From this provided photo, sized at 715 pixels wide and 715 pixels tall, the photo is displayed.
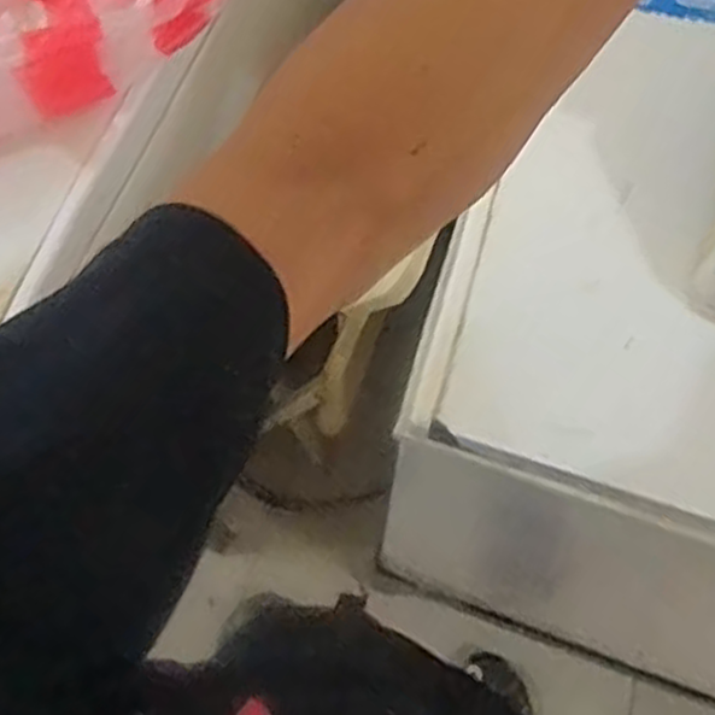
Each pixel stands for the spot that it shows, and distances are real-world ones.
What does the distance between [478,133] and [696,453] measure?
31.5 cm

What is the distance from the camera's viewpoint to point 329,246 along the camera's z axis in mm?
286

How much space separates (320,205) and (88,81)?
0.34 metres

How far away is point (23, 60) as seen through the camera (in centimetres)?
52.4

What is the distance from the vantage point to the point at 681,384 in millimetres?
520

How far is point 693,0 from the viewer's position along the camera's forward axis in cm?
62.1

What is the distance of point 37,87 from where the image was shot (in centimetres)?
53.3

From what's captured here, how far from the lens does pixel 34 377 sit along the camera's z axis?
273 mm

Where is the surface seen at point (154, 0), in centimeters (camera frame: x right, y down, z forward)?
(-13.6, -23.9, 54.3)

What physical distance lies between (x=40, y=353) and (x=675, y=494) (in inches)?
15.65

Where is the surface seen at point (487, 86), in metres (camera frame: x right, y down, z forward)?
(0.042, -0.089, 0.275)

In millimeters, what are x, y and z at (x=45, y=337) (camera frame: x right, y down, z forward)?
(-98, -7, 271)

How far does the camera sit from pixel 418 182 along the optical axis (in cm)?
28.7

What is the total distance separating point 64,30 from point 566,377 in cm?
37.7

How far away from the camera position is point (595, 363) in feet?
1.73

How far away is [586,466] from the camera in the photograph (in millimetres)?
530
